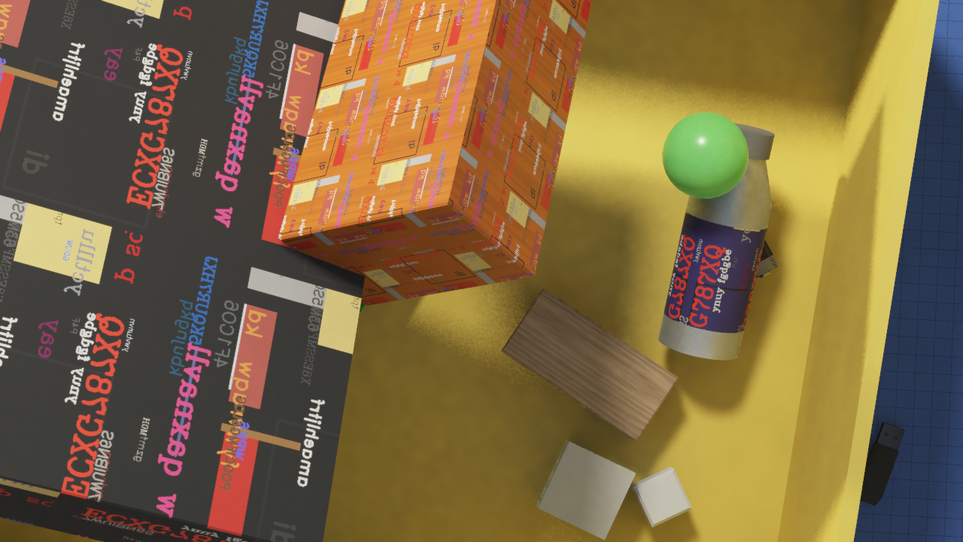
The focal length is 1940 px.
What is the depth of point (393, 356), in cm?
106.0
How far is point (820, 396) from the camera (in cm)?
99.5
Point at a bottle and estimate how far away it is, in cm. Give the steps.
Position in the image: (720, 261)
Opposite edges: (681, 231), (761, 249)
Span in the image = √((761 - 681)² + (249 - 231)²) = 82 px
Real span ≈ 4.3 cm
Depth = focal length · real span / span in the image = 1940 · 4.3 / 82 = 101.7 cm
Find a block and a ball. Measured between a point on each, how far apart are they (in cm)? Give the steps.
Block: at (590, 364), depth ≈ 102.9 cm
Ball: at (705, 155), depth ≈ 96.4 cm
Offset in the image plane ≈ 11.9 cm
Depth offset = 102.9 - 96.4 = 6.5 cm
Straight-line distance = √(offset in the image plane² + depth offset²) = √(11.9² + 6.5²) = 13.6 cm
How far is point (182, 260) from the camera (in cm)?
84.2
